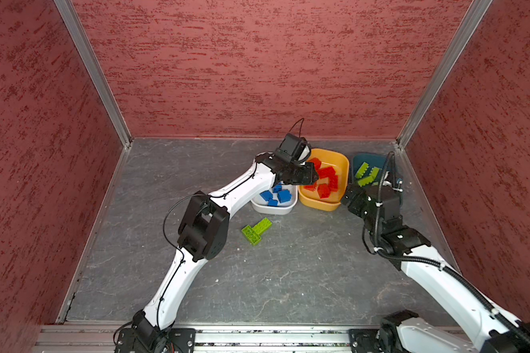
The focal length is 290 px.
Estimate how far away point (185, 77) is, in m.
1.036
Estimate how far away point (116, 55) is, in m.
0.980
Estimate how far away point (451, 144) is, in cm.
98.8
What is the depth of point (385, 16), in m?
0.872
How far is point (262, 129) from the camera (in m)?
1.237
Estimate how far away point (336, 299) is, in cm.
83.4
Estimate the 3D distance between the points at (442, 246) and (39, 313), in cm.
123.5
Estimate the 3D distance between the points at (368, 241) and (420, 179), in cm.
41.3
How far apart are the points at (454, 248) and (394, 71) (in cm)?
63.8
